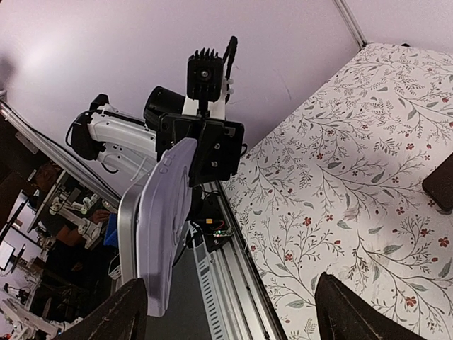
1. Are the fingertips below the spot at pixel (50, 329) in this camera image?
no
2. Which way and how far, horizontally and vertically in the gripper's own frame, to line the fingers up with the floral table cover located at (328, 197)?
right: 0.19 meters; down: 0.15 meters
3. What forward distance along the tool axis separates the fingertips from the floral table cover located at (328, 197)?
0.31 meters
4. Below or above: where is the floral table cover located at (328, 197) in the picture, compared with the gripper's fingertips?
above
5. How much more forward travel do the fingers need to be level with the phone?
0.18 meters
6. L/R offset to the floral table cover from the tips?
right: 0.19 meters
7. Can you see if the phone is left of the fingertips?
no
